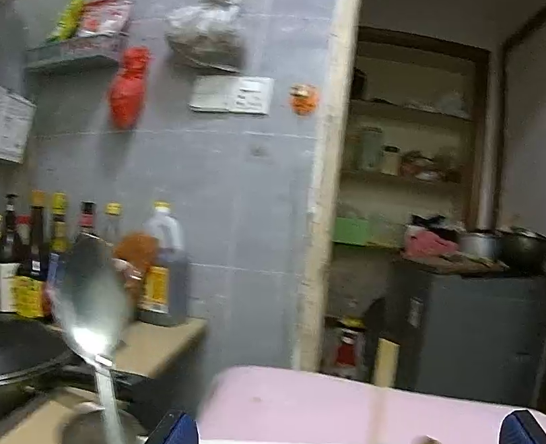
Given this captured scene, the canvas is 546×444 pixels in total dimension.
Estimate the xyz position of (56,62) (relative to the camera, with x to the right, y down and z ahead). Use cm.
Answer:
(-52.7, -40.2, 84.9)

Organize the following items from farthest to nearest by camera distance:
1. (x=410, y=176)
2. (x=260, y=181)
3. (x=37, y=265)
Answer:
1. (x=410, y=176)
2. (x=260, y=181)
3. (x=37, y=265)

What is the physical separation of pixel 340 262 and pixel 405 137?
0.780m

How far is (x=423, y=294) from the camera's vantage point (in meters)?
1.250

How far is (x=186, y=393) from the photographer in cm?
91.4

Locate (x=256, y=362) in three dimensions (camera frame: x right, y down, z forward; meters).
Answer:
(-0.042, 0.316, 0.902)

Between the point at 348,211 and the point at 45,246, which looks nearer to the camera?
the point at 45,246

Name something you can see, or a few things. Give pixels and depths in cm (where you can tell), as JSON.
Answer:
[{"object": "pink cloth", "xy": [343, 408], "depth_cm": 46.7}, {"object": "wooden stick", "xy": [378, 428]}, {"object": "metal spoon", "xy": [95, 294], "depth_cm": 17.4}]

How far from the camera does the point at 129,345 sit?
683mm

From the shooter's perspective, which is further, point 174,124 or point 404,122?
point 404,122

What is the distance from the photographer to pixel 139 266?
801mm

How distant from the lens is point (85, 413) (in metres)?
0.161

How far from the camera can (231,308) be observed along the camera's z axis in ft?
2.968

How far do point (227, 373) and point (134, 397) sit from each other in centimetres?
21.4

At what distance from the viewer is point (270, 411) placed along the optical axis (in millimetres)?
450

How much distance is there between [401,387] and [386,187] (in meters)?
1.157

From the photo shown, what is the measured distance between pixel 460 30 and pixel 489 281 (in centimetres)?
155.4

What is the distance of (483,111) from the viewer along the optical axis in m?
1.992
